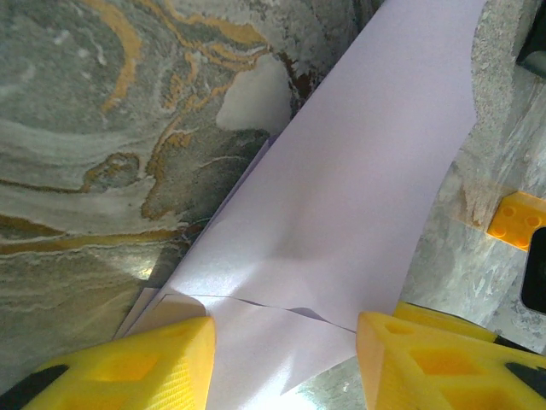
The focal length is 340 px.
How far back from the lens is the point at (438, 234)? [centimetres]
18.9 cm.

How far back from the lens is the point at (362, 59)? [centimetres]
8.6 cm.

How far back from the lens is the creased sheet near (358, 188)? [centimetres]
10.1 cm.

